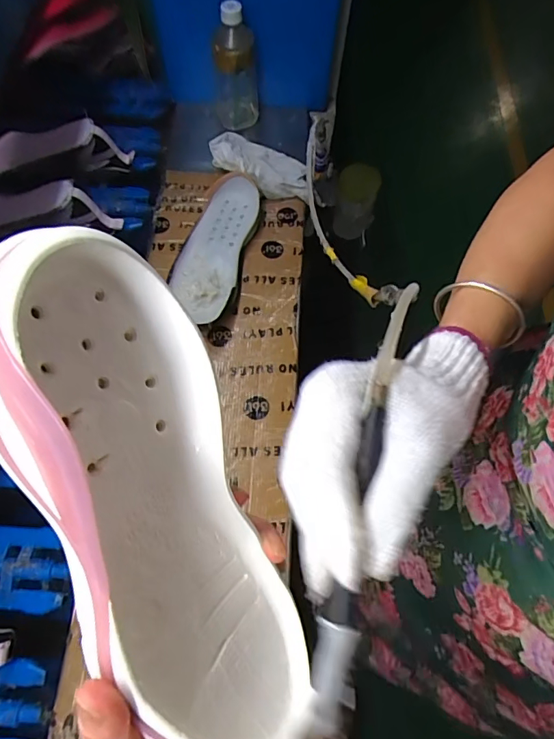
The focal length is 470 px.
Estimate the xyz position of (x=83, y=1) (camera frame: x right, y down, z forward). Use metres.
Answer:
(-0.314, -0.599, 0.757)

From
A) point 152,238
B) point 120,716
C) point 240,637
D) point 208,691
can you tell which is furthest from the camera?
point 152,238

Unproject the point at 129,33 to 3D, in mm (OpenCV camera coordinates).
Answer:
(-247, -564, 780)

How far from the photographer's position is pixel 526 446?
25.7 cm

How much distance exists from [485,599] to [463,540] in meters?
0.038

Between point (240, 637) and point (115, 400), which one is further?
point (240, 637)

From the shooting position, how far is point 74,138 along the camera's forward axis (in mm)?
704

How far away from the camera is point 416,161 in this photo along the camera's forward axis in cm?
103.7

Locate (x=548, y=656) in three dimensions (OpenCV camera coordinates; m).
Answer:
(0.170, 0.180, 0.291)

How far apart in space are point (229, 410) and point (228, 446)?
0.160ft

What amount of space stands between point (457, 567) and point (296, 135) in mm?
772

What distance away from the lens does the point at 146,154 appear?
0.801 meters

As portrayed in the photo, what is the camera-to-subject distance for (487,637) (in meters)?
0.319

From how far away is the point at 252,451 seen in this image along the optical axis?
1.936 ft

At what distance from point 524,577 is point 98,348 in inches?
11.03

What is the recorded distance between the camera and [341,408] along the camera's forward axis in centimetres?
22.0

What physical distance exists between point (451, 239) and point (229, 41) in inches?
34.32

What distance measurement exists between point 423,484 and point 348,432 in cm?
4.2

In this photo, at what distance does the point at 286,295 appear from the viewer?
2.250 ft

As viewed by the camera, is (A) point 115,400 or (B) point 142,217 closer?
(A) point 115,400

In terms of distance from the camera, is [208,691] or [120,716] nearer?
[120,716]

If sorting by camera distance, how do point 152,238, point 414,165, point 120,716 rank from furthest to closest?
point 414,165
point 152,238
point 120,716

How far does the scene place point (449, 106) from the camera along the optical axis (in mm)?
981
